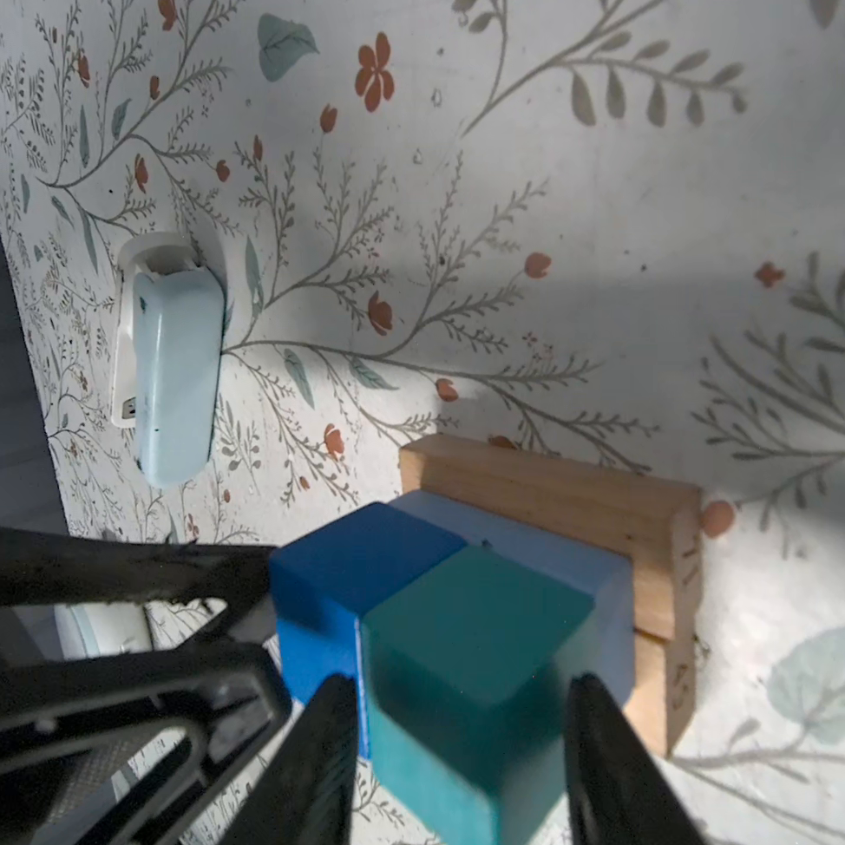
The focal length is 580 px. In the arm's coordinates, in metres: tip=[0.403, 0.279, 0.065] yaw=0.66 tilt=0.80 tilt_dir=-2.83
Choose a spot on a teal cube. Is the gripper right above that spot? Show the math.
Teal cube: at (471, 630)
Spot straight below the gripper: (455, 706)
Gap right in the image: about 0.000 m
Gap up in the image: about 0.010 m
Image right, in the arm's axes = (cos(yaw), sin(yaw)) = (cos(0.66), sin(0.66)) = (0.790, 0.613)
Image up, in the arm's axes = (-sin(yaw), cos(yaw)) = (-0.613, 0.790)
Move = gap right * image right + gap up * image up = 0.000 * (0.790, 0.613) + 0.010 * (-0.613, 0.790) = (-0.006, 0.008) m
Goal = tip + move = (0.403, 0.279) + (-0.006, 0.008) = (0.397, 0.287) m
Length of the move = sqrt((-0.006)^2 + 0.008^2) = 0.010 m
Lined up (within 0.02 m)? 0.010 < 0.02, so yes
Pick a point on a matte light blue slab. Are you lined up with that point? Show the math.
Matte light blue slab: at (615, 630)
Spot straight below the gripper: (455, 706)
Gap right in the image: about 0.012 m
Gap up in the image: about 0.002 m
Image right, in the arm's axes = (cos(yaw), sin(yaw)) = (cos(0.66), sin(0.66)) = (0.790, 0.613)
Image up, in the arm's axes = (-sin(yaw), cos(yaw)) = (-0.613, 0.790)
Move = gap right * image right + gap up * image up = 0.012 * (0.790, 0.613) + 0.002 * (-0.613, 0.790) = (0.008, 0.009) m
Goal = tip + move = (0.403, 0.279) + (0.008, 0.009) = (0.411, 0.288) m
Length of the move = sqrt(0.008^2 + 0.009^2) = 0.012 m
Lined up (within 0.02 m)? 0.012 < 0.02, so yes
